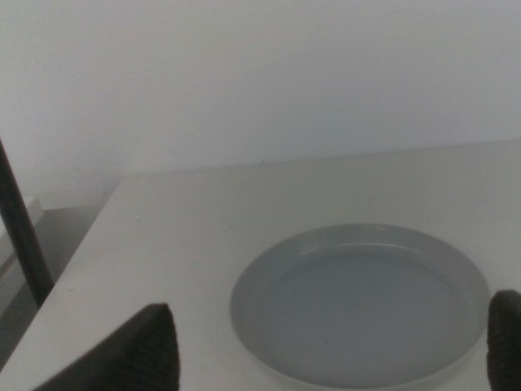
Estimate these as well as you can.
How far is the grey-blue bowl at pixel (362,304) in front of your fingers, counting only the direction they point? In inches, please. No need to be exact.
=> Around 9 inches
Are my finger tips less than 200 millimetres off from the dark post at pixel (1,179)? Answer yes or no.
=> No
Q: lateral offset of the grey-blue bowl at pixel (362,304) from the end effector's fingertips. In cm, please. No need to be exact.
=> Right by 3 centimetres
